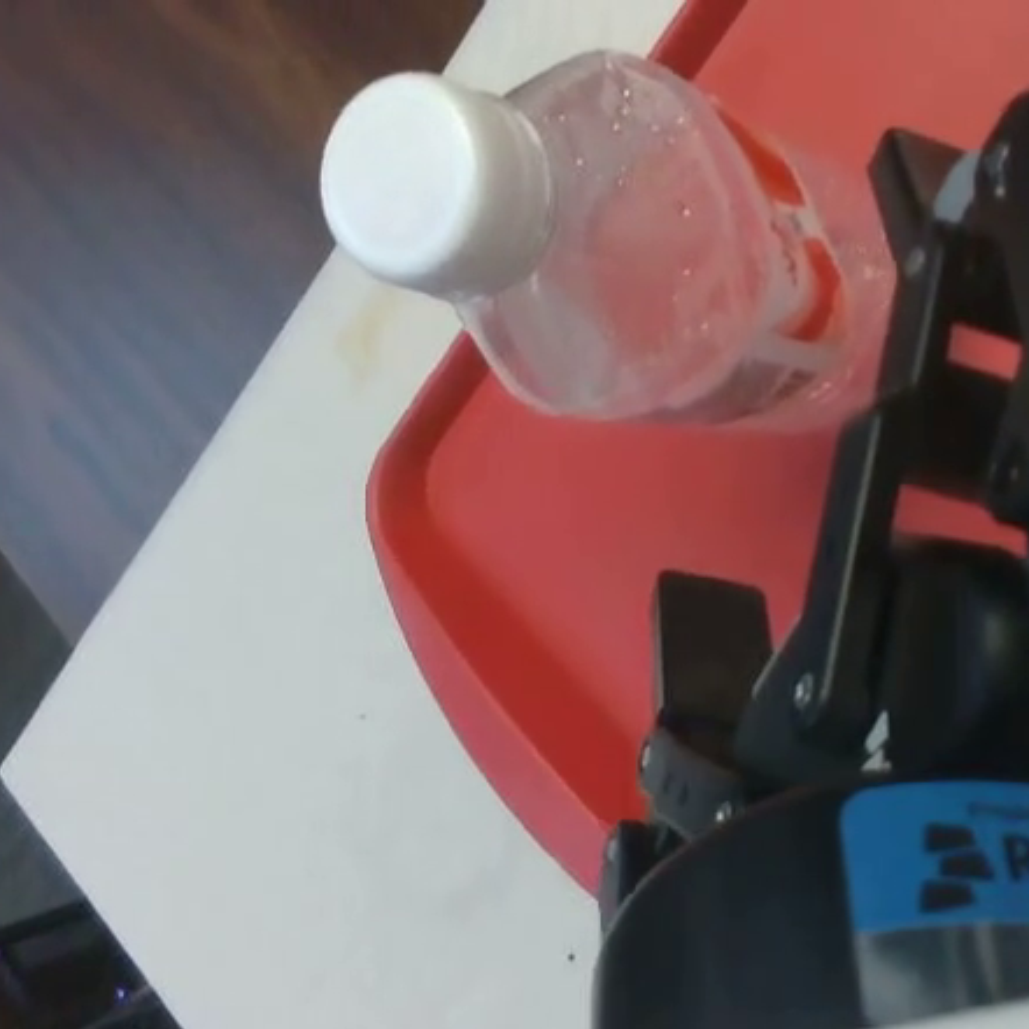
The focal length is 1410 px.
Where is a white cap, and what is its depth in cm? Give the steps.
Pixel: (436, 175)
Endpoints: (322, 185), (550, 185)
Size in the image = 550 - 322 = 228 px
True size: about 3.6 cm
Depth = focal length * true size / size in the image = 1410 * 3.6 / 228 = 22.3 cm
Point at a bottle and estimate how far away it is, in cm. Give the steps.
Pixel: (643, 261)
Endpoints: (597, 418), (616, 55)
Size in the image = sqrt((616 - 597)^2 + (418 - 55)^2) = 363 px
True size: about 6.6 cm
Depth = focal length * true size / size in the image = 1410 * 6.6 / 363 = 25.6 cm
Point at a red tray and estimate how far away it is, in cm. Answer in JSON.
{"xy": [524, 529], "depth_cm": 48.5}
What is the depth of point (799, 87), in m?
0.428
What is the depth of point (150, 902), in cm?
58.2
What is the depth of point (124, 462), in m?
0.599
